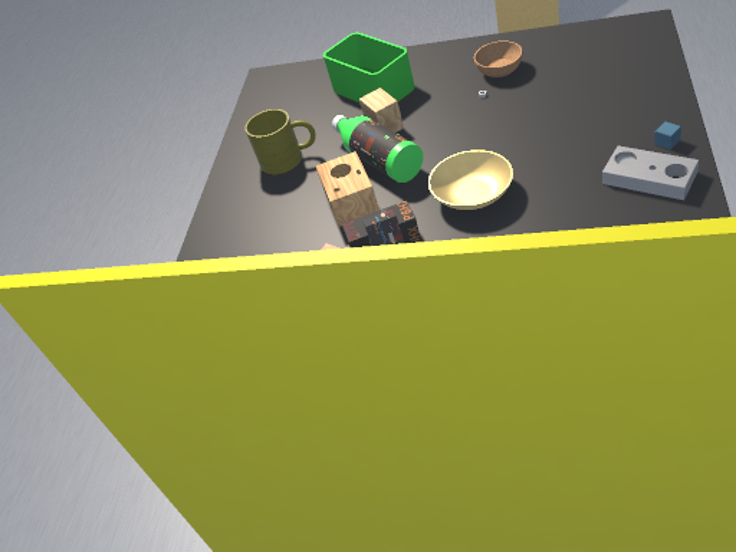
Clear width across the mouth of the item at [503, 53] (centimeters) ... 8.3
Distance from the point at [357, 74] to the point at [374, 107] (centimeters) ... 10.6
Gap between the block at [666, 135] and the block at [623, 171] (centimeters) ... 3.8
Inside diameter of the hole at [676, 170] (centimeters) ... 3.2
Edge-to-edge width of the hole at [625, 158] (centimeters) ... 3.2
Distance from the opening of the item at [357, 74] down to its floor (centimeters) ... 7.5
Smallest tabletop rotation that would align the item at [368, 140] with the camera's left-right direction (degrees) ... 52
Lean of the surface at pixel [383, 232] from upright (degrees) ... 19
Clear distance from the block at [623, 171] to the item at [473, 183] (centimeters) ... 13.1
